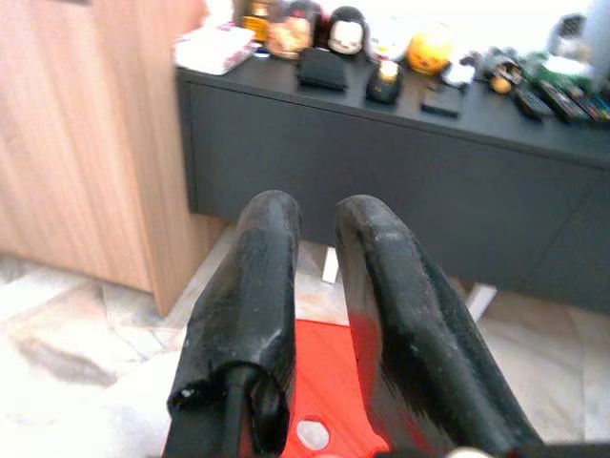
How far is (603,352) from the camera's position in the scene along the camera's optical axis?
1031mm

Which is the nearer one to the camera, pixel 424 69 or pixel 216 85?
pixel 216 85

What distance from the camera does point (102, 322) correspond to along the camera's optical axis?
94.0 cm

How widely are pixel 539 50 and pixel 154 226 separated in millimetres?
1007

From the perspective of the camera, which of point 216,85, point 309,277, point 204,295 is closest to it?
point 204,295

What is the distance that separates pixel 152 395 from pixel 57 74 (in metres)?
0.65

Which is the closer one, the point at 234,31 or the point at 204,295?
the point at 204,295

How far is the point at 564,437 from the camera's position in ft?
2.76

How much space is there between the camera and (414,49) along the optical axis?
91.5 centimetres

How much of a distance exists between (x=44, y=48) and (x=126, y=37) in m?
0.12

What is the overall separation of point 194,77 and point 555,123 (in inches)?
28.12

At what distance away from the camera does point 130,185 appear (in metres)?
0.72

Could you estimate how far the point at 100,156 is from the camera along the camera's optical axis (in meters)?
0.69

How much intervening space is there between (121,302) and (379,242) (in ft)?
3.48

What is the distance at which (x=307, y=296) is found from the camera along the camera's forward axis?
3.580ft

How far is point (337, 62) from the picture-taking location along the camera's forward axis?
0.80 meters

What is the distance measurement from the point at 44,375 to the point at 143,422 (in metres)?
0.25

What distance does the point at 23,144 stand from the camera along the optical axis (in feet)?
2.37

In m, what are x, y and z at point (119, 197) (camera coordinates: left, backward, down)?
(0.359, -0.745, -0.044)

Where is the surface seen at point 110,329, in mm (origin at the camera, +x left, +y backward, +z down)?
(471, -927, 267)

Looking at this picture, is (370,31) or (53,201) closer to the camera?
(53,201)

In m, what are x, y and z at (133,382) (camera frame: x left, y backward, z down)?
(0.375, -0.838, 0.358)

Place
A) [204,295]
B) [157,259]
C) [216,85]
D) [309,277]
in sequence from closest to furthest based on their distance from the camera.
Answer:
[204,295], [216,85], [157,259], [309,277]
